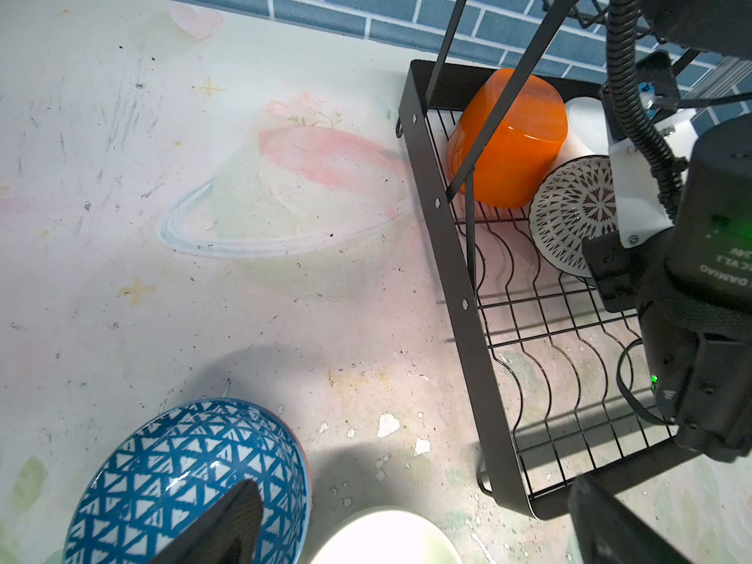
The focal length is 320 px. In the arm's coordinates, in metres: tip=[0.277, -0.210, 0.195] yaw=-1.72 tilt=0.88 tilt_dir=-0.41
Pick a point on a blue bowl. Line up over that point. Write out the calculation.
Blue bowl: at (213, 443)
Spot straight below the gripper: (347, 450)
Gap right in the image ~ -0.093 m
Gap up in the image ~ 0.007 m
Image right, in the arm's axes = (cos(yaw), sin(yaw)) = (cos(-1.72), sin(-1.72)) = (-0.149, -0.989)
Image up, in the arm's axes = (-sin(yaw), cos(yaw)) = (0.989, -0.149)
Move = gap right * image right + gap up * image up = -0.093 * (-0.149, -0.989) + 0.007 * (0.989, -0.149) = (0.021, 0.091) m
New position = tip + move = (0.277, -0.210) + (0.021, 0.091) = (0.298, -0.119) m
Length of the move = sqrt(0.021**2 + 0.091**2) = 0.093 m
Lined up before moving (within 0.02 m)? 0.093 >= 0.02, so no
